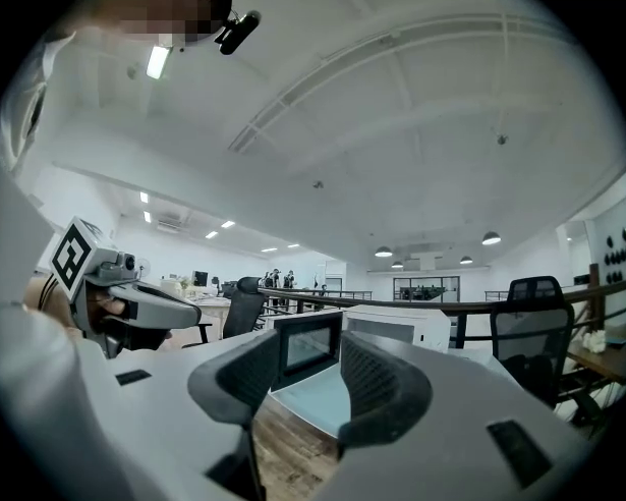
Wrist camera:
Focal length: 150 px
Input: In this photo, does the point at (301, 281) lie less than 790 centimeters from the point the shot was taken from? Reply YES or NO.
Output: YES
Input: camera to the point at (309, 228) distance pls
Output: approx. 389.0 centimeters
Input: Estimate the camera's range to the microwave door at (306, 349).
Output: approx. 48.3 centimeters
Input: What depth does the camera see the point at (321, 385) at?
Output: approx. 42.3 centimeters
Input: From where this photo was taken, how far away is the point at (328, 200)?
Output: approx. 403.2 centimeters
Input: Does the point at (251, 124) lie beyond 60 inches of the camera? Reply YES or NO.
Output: YES
